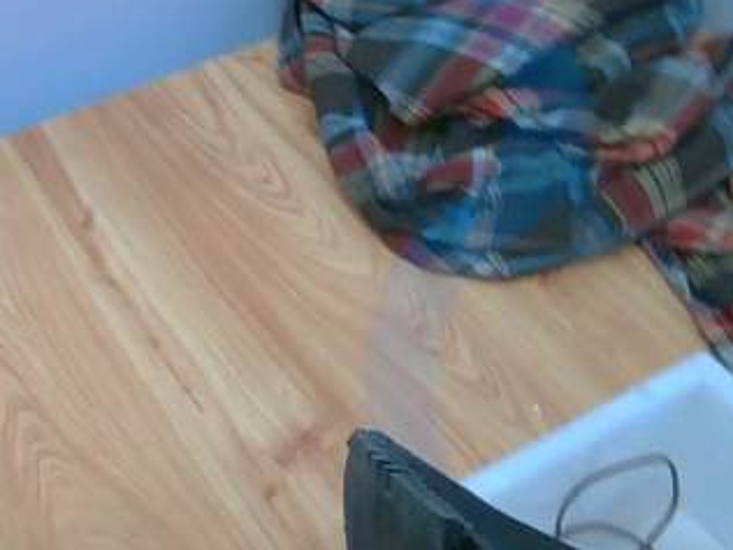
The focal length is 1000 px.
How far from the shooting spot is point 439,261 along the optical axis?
22.91 inches

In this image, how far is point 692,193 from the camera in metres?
0.605

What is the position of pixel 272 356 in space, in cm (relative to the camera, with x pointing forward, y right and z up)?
(53.3, -5.1, -4.3)

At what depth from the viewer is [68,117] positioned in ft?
2.212

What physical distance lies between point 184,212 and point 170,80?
14.4 cm

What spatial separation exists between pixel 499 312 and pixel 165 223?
0.201 meters

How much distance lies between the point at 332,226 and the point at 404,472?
0.487 m

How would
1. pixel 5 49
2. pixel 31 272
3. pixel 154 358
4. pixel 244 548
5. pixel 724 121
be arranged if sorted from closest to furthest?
1. pixel 244 548
2. pixel 154 358
3. pixel 31 272
4. pixel 724 121
5. pixel 5 49

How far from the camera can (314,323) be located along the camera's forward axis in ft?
1.815

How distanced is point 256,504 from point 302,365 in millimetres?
89

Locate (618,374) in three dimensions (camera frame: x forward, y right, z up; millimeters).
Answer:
(539, 122, -51)

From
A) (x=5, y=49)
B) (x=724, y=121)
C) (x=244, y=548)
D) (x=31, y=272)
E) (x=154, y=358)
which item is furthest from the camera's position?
(x=5, y=49)

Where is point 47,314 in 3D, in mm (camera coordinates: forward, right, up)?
(545, -181, -22)

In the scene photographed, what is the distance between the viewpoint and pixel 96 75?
0.728 m

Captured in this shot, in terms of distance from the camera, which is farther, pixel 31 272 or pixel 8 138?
pixel 8 138

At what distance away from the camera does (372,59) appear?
0.658m

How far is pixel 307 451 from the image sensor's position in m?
0.493

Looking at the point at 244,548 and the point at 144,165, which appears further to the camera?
the point at 144,165

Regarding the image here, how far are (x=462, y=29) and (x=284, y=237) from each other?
17.5 cm

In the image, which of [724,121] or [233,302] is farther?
[724,121]

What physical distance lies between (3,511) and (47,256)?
0.583 ft

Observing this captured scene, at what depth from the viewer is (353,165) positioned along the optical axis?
610 millimetres

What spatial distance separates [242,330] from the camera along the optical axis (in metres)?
0.546
